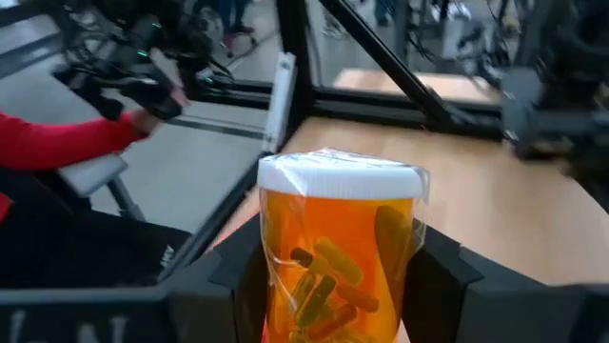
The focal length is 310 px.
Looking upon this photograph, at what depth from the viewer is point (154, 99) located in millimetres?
484

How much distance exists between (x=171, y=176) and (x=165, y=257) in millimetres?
1170

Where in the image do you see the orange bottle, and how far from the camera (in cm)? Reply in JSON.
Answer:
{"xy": [338, 252], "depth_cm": 6.9}

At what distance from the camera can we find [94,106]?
0.498m

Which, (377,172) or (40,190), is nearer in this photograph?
(377,172)

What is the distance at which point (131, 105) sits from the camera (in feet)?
1.740

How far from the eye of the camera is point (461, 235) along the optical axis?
315mm

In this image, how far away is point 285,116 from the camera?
49.1cm

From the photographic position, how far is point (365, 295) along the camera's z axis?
71 millimetres

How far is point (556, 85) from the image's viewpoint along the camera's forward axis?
35.3 centimetres

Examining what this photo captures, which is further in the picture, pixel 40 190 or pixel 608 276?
pixel 40 190

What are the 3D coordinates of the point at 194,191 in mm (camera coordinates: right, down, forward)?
(-559, 105, 1533)

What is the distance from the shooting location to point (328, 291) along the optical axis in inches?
2.77

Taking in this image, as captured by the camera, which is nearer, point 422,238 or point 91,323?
point 91,323

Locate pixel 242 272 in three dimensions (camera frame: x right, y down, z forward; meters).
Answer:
(-0.013, 0.021, 0.065)

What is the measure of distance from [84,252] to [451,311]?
2.433 feet

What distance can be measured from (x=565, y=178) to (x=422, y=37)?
291.8cm

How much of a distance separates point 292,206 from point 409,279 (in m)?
0.039

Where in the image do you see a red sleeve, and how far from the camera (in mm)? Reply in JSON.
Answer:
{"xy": [57, 142], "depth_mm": 604}
